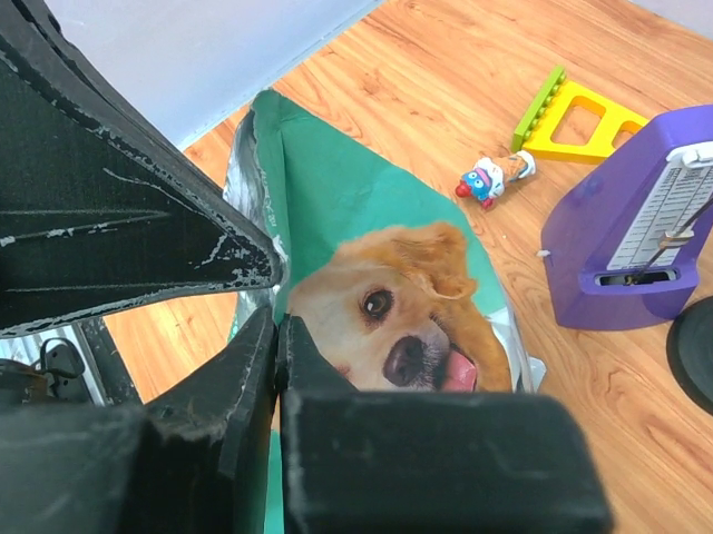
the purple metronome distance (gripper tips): 29.2cm.
